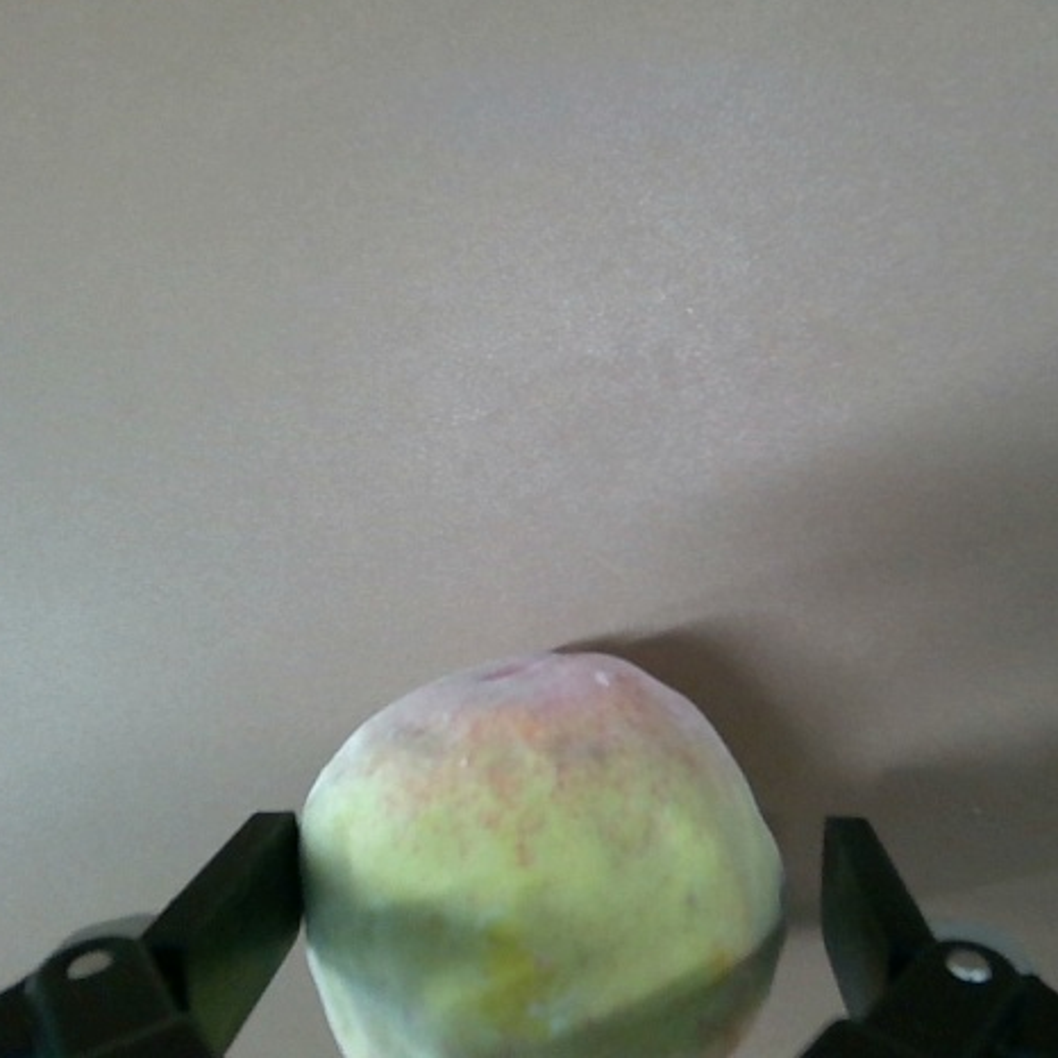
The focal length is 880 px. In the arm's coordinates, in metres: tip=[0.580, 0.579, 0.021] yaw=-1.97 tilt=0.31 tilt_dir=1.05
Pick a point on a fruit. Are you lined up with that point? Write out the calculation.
Fruit: at (546, 866)
Where the gripper would land: (572, 836)
Gap right in the picture ~ 0.008 m, ignoring height (the point only appears left of the landing spot because of the viewpoint)
Gap up in the picture ~ 0.011 m, ignoring height (the point only appears below the landing spot because of the viewpoint)
Picture right, in the arm's axes = (cos(yaw), sin(yaw)) = (cos(-1.97), sin(-1.97)) = (-0.389, -0.921)
Picture up, in the arm's axes = (-sin(yaw), cos(yaw)) = (0.921, -0.389)
Move = gap right * picture right + gap up * picture up = 0.008 * (-0.389, -0.921) + 0.011 * (0.921, -0.389) = (0.007, -0.012) m
Goal = tip + move = (0.580, 0.579) + (0.007, -0.012) = (0.587, 0.567) m
Length of the move = sqrt(0.007**2 + (-0.012)**2) = 0.014 m
Lined up (within 0.02 m)? 0.014 < 0.02, so yes
